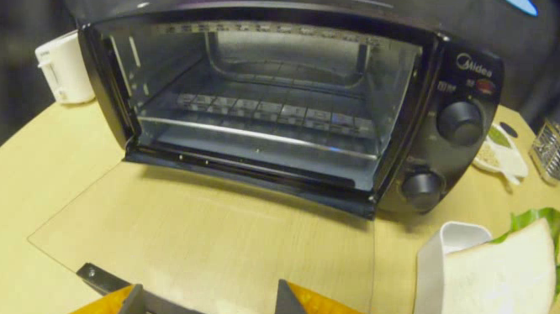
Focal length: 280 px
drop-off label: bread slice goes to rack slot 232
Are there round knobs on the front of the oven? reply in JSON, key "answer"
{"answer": "yes"}
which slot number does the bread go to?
slot 232
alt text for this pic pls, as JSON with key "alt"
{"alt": "Black toaster oven with its glass door open on a pale wood-coloured table, gripper tips at the bottom edge"}
How far away does the white dish at x=435, y=259 sit from the point where this was shot? Round it.
about 18 cm
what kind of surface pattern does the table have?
light wood grain
